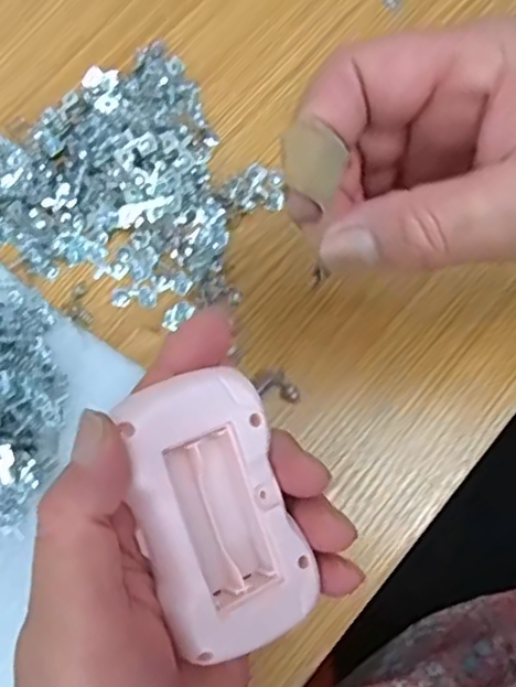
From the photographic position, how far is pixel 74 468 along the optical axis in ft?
0.596

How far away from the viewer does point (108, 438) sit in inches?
7.40

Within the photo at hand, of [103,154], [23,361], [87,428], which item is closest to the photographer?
[87,428]

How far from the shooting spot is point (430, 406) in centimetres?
31.8

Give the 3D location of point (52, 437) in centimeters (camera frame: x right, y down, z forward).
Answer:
(-8.9, 4.0, 28.5)

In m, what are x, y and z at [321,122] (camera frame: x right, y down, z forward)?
(0.017, -0.061, 0.198)

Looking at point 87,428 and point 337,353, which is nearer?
point 87,428

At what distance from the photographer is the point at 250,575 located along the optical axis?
0.723ft

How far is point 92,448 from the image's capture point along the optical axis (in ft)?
0.605

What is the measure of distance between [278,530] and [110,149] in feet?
0.639

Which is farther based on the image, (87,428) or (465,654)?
(465,654)

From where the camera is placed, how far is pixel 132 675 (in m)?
0.168

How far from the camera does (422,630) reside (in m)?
0.389

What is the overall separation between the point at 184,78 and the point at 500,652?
319mm

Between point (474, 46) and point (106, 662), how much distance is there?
0.602 ft

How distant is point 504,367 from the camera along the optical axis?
1.053ft

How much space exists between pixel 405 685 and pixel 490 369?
0.154 meters

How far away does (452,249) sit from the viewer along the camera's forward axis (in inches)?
7.60

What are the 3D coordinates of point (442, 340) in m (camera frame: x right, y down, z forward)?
(0.082, -0.001, 0.324)

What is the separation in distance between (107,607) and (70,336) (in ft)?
0.498

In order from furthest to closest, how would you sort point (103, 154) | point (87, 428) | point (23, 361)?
point (103, 154)
point (23, 361)
point (87, 428)

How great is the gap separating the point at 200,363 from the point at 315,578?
78mm

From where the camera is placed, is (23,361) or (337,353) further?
(337,353)
